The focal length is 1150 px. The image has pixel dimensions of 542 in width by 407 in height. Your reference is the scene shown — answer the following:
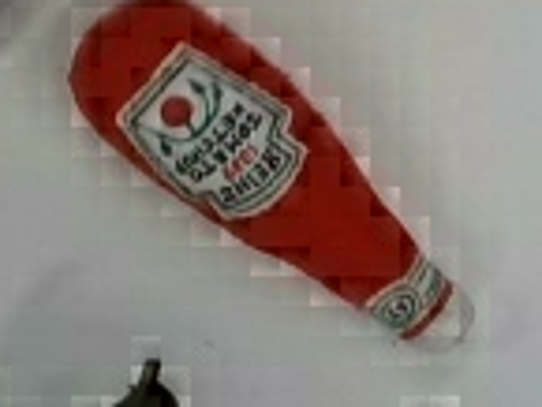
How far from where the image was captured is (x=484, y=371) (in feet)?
1.676

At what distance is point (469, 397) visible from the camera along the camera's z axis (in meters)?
0.511

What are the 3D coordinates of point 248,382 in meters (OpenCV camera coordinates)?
(-0.010, 0.078, 0.501)

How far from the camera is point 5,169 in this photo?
474 mm

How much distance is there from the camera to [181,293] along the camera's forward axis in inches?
19.49

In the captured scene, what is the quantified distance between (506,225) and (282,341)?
110mm

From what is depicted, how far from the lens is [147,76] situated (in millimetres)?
448

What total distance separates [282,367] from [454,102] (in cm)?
13.7

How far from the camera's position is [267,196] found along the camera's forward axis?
0.458m

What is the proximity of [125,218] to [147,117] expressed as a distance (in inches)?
2.26

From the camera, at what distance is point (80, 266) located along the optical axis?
1.601ft

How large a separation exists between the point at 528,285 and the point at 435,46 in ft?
0.368

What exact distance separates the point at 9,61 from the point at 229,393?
0.557 ft

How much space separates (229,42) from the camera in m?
0.457

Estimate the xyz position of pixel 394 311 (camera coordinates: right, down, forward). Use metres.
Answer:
(0.051, 0.045, 0.479)

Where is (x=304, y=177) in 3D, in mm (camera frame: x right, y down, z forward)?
(13, -10, 459)

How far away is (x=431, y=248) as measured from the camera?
502 millimetres

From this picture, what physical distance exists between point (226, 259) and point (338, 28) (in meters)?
0.110
